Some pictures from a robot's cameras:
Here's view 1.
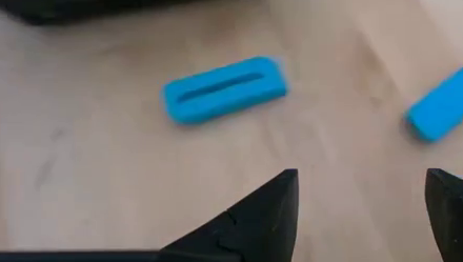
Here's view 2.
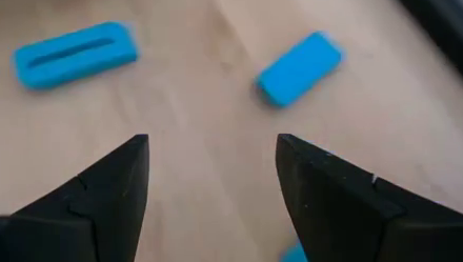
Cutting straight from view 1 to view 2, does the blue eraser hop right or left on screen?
Left
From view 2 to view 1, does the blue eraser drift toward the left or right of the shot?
Right
